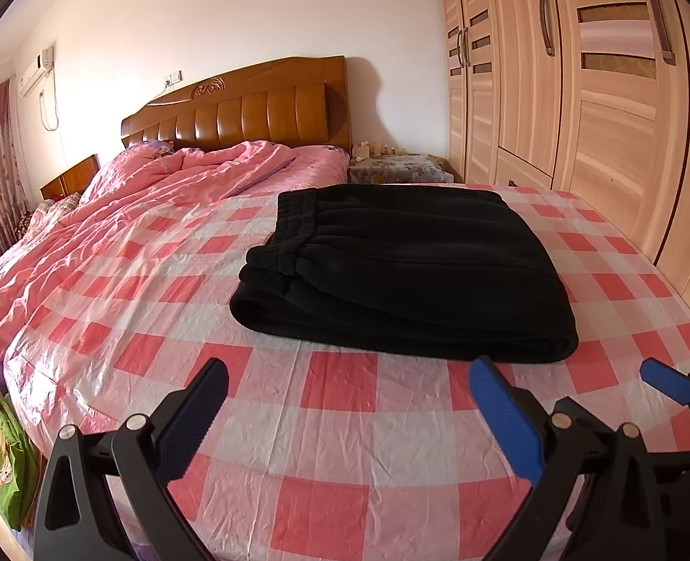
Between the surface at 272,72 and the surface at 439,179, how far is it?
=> approximately 1187 mm
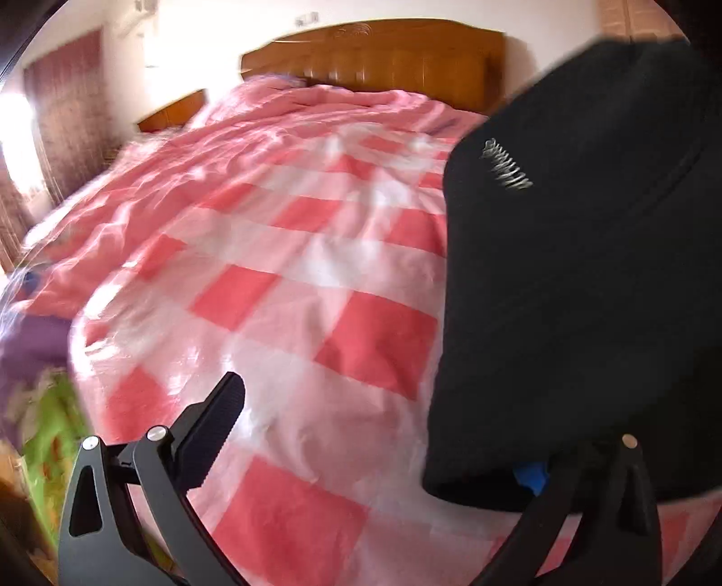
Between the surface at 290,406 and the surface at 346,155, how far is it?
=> approximately 333 mm
